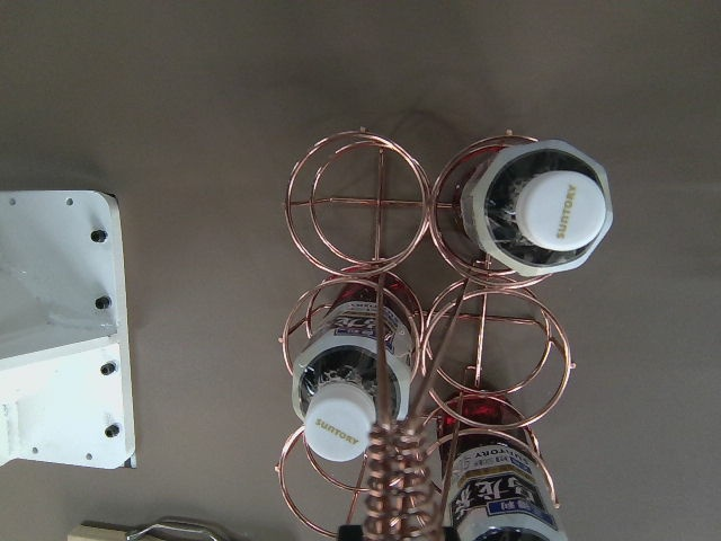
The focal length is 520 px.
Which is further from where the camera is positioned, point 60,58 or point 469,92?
point 60,58

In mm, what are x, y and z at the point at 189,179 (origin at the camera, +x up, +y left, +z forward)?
(80, 145, 444)

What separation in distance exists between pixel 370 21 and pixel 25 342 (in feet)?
1.15

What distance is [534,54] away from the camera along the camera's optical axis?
1.265 ft

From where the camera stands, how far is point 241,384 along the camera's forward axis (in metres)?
0.46

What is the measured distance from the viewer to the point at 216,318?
45.8 cm

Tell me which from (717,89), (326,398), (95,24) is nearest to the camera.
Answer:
(326,398)

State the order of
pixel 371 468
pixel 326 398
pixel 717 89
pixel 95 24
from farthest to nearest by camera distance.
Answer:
pixel 95 24 > pixel 717 89 > pixel 326 398 > pixel 371 468

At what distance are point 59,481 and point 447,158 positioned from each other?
474mm

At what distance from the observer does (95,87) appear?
0.45 m

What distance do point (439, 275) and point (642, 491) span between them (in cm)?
23.7

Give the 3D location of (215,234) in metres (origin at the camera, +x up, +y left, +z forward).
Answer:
(0.033, 0.124, 0.447)

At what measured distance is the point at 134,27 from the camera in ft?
1.42

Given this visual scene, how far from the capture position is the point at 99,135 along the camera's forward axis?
0.45 meters

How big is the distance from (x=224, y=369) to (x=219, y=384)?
0.052 ft

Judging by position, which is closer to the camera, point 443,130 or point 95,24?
point 443,130

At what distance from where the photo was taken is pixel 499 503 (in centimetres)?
27.1

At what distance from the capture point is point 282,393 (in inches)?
18.03

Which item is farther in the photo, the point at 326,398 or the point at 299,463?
the point at 299,463

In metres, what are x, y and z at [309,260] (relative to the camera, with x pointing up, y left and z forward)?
(0.011, 0.043, 0.437)

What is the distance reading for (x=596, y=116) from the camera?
385 mm

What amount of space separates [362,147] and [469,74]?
97 millimetres

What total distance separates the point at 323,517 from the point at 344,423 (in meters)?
0.29
